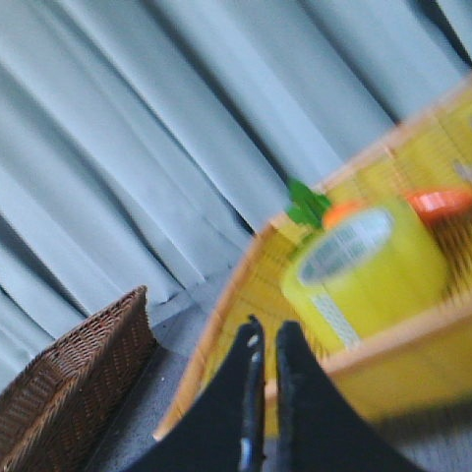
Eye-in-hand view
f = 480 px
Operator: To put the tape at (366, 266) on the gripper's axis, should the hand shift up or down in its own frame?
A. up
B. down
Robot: B
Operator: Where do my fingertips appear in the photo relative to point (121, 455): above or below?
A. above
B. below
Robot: A
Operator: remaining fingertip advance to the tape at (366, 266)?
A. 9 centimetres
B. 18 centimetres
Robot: B
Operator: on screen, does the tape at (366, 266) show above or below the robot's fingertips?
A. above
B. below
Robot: A
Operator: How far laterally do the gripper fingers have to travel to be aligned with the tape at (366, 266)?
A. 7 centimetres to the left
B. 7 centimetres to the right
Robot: B
